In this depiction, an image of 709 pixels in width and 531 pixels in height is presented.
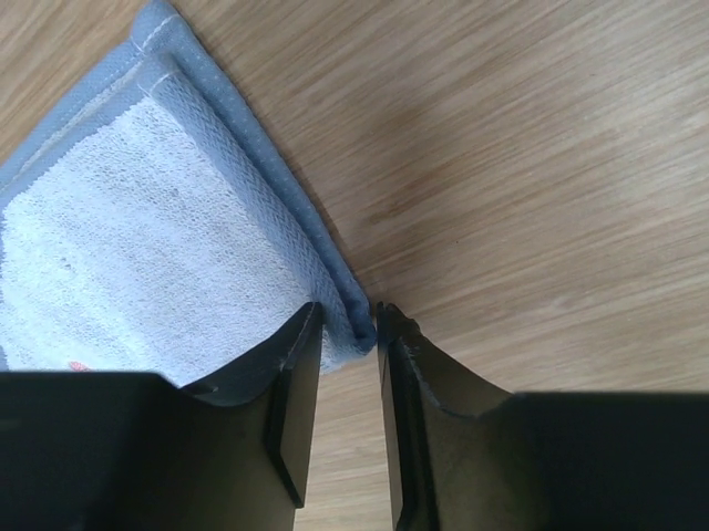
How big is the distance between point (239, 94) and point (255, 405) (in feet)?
0.323

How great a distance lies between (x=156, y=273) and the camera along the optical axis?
159mm

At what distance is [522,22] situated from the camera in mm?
104

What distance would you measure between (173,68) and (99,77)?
30 mm

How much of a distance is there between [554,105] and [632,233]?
0.137 feet

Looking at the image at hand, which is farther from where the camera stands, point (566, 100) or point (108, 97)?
point (108, 97)

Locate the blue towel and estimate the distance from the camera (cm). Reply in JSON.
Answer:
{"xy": [145, 245], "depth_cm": 15.5}

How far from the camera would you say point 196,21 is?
124 millimetres

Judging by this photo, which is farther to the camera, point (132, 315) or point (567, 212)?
point (132, 315)

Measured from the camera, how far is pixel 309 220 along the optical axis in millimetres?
139

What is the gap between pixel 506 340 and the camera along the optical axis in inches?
5.62

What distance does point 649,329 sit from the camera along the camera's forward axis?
0.422 feet

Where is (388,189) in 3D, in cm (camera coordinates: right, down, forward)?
(1.0, -2.3, 13.2)

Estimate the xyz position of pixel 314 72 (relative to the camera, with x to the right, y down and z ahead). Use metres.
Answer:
(-0.012, -0.055, 0.122)

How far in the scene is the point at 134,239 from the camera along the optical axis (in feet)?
0.507

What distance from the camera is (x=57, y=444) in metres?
0.032

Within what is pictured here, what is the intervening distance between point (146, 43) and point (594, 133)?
128mm

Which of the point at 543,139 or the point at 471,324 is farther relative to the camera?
the point at 471,324
